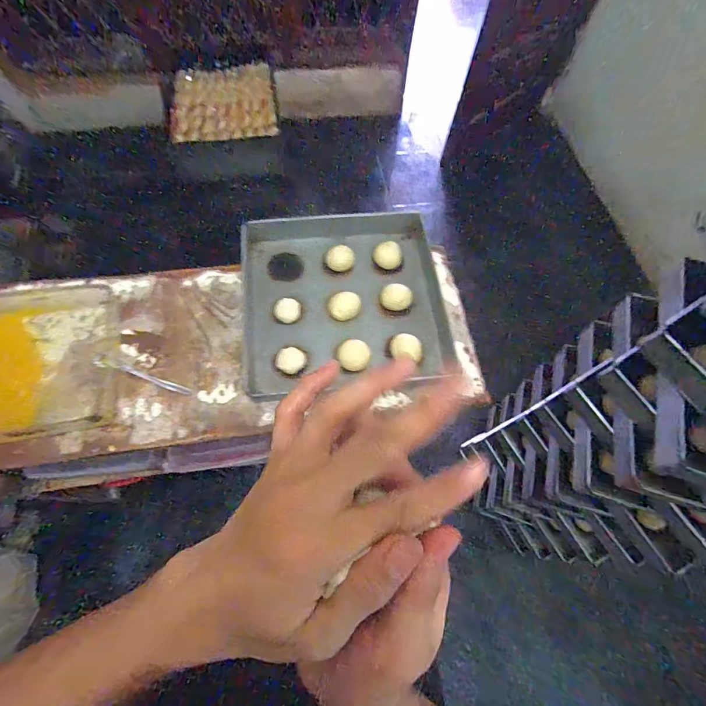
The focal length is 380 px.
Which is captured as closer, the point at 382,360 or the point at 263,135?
the point at 382,360

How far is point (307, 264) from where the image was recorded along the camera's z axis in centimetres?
88.9

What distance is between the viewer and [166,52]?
1.586m

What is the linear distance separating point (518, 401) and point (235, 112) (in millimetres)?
1735

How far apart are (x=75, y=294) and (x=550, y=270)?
3.940 ft

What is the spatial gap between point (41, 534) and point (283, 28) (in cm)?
218.8

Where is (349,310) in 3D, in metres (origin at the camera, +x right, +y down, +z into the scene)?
(-0.007, -0.092, 0.822)

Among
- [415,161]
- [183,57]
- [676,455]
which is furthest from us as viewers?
[415,161]

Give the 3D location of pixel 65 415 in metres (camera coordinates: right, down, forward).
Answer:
(-0.555, 0.121, 0.731)

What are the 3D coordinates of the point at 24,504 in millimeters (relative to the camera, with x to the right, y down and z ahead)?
(-658, 304, 759)

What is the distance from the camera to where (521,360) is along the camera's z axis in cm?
122.9

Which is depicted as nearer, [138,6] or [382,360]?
[382,360]

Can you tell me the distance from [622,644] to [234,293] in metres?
1.058

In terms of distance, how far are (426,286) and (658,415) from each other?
48.5 cm

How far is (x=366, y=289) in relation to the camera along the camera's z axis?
879 millimetres

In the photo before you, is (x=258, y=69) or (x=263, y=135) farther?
(x=258, y=69)

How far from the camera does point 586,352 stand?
0.913 meters

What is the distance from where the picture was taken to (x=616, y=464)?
2.481 feet

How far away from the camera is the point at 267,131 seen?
163.4 cm

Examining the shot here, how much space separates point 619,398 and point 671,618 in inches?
16.64

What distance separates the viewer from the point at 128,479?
0.898 metres

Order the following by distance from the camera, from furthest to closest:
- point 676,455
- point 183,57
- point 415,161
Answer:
point 415,161 → point 183,57 → point 676,455

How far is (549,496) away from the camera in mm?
950
